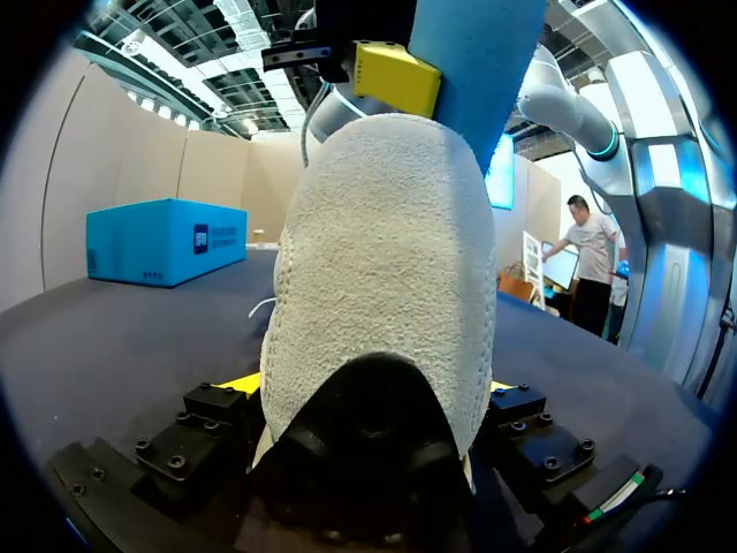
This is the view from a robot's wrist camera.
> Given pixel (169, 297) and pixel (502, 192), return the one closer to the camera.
pixel (169, 297)
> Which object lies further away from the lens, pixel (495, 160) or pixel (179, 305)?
pixel (495, 160)
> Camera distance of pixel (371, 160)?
6.2 centimetres
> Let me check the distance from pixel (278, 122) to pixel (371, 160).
694.6 centimetres
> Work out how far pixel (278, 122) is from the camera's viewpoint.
511.4 centimetres
